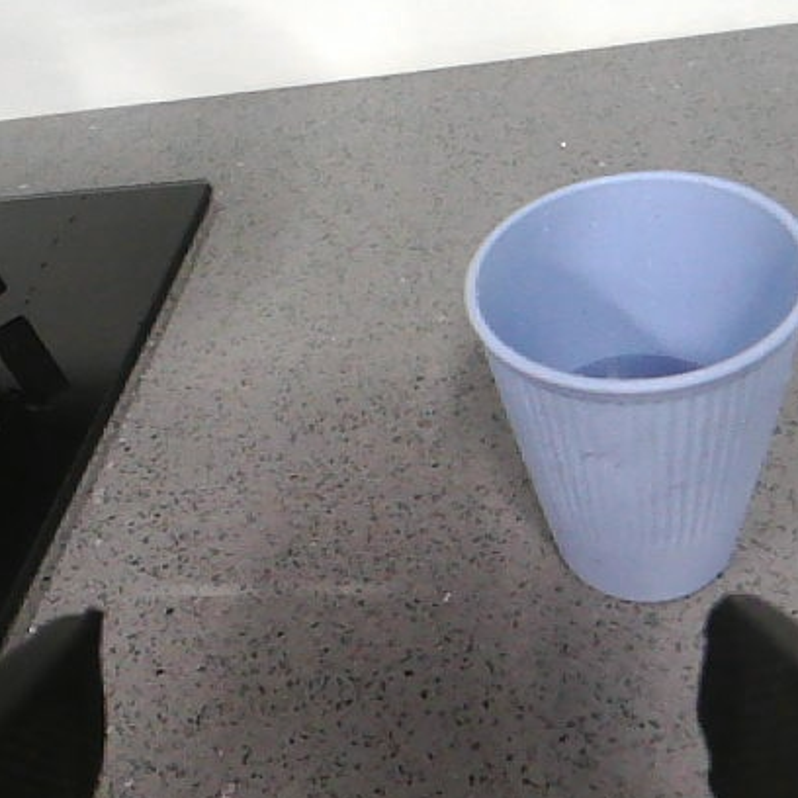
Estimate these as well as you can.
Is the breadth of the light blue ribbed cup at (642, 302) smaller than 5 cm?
no
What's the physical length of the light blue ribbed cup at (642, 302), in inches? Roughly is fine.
Around 4 in long.
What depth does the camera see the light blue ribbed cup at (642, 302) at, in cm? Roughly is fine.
The light blue ribbed cup at (642, 302) sits about 28 cm away.
